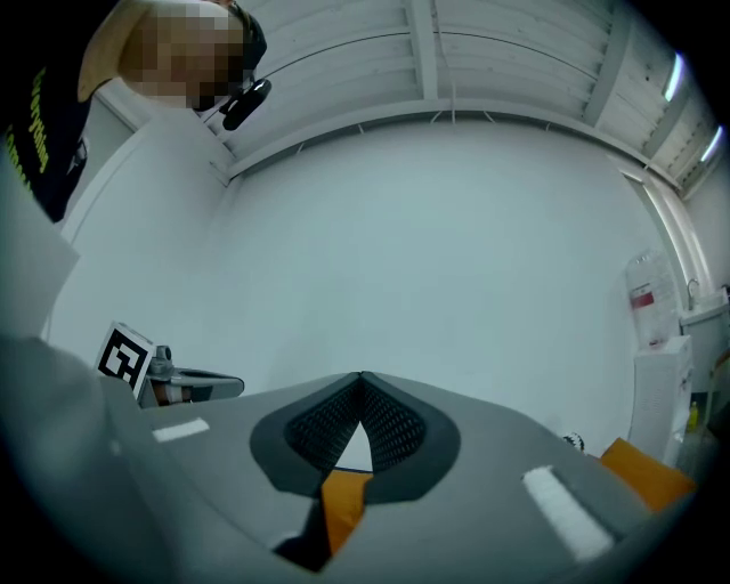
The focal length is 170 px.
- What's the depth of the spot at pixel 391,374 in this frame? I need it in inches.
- The camera is 22.6 in from the spot at pixel 391,374.
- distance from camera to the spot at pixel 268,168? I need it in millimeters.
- 1259 mm.
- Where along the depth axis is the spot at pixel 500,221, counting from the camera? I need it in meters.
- 0.639 m or so.
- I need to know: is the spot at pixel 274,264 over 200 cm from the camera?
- no
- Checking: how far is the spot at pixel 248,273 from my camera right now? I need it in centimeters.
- Depth: 89.0 cm.
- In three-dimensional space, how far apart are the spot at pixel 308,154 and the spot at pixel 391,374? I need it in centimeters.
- Somewhere around 161.1 cm.
